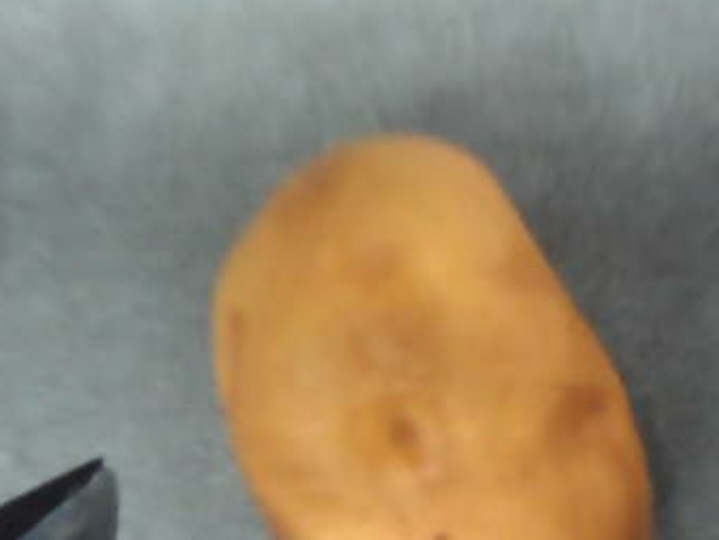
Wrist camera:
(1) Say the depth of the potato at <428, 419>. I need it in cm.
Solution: 13.2 cm.
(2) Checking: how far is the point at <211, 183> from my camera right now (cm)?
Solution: 21.0 cm.
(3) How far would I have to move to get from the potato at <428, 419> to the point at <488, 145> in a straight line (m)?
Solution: 0.089 m.
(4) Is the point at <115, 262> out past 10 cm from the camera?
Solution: Yes.
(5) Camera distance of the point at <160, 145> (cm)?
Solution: 21.5 cm.
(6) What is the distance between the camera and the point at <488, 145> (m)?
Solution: 0.205 m.
